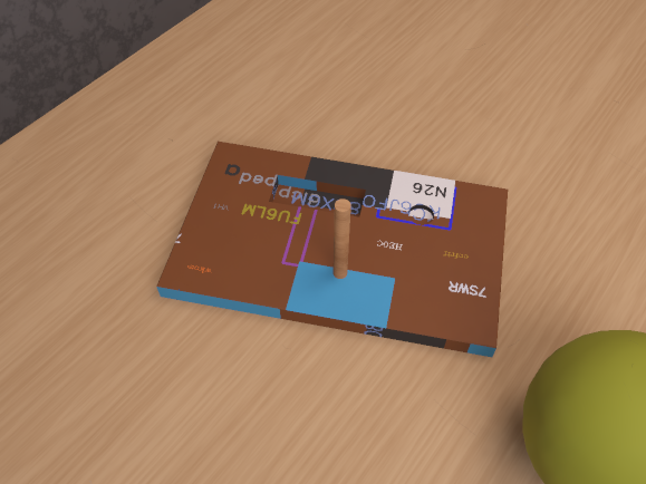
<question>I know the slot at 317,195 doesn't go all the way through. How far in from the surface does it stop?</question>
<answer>around 0.3 in</answer>
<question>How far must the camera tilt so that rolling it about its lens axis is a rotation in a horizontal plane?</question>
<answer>around 36 deg</answer>
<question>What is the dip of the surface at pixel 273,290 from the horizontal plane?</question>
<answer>around 0 deg</answer>
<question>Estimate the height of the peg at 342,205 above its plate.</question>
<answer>around 1.9 in</answer>
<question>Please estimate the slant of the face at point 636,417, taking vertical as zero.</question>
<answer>around 67 deg</answer>
